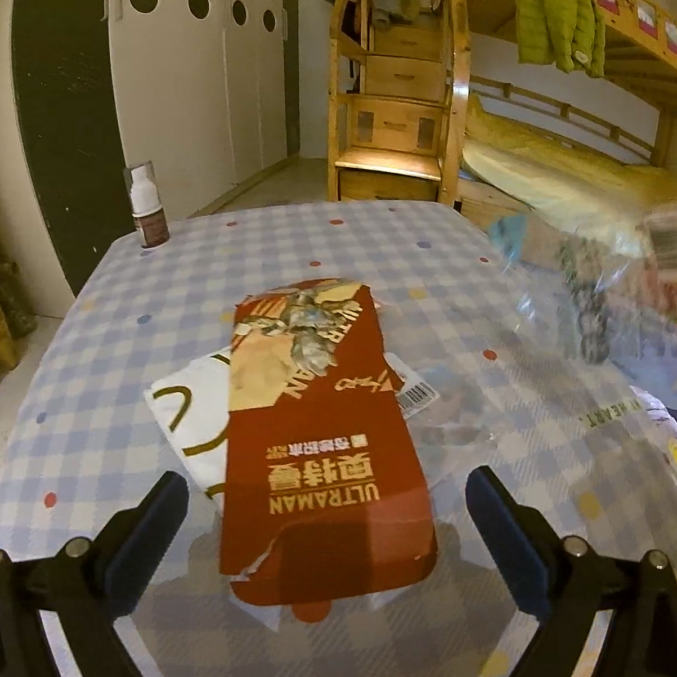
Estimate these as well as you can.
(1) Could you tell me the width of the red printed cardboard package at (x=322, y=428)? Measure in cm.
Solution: 8.0 cm
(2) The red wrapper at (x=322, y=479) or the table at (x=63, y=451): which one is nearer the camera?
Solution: the red wrapper
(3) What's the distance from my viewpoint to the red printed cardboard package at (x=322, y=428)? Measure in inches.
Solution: 5.9 in
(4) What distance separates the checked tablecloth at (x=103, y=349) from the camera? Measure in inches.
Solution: 8.2 in
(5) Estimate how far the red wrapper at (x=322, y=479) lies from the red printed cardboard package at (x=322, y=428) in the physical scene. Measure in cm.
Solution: 2.5 cm
